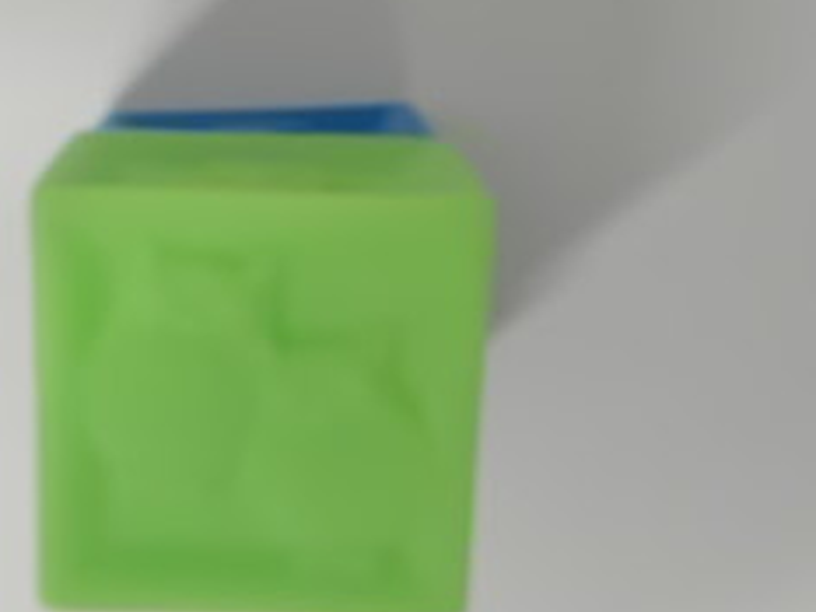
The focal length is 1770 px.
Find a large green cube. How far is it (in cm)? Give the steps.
Position in the image: (257, 302)
Opposite edges: (38, 366), (483, 380)
Apparent span = sqrt((483 - 38)^2 + (380 - 366)^2) = 445 px
True span ≈ 5.4 cm
Distance = focal length * true span / apparent span = 1770 * 5.4 / 445 = 21.5 cm
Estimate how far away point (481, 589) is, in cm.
33.4
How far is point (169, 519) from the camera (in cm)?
21.9
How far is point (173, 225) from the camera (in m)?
0.21
